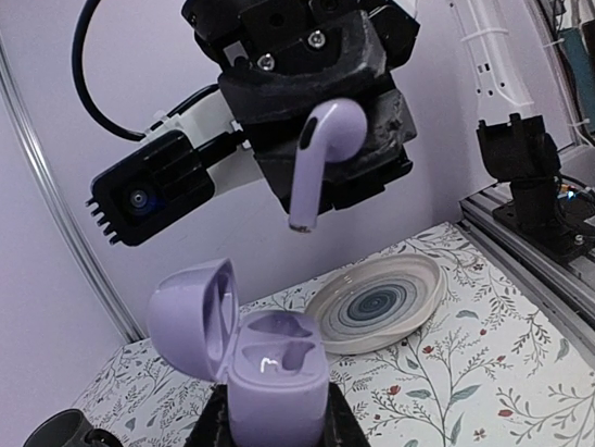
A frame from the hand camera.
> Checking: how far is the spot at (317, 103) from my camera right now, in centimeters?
roughly 8.4 centimeters
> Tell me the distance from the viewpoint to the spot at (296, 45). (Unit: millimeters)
roughly 127 millimeters
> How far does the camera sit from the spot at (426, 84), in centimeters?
roughly 58.5 centimeters
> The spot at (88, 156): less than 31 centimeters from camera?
nope
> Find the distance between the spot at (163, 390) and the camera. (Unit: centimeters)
roughly 47.3 centimeters
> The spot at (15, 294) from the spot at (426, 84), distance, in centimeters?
roughly 80.6 centimeters
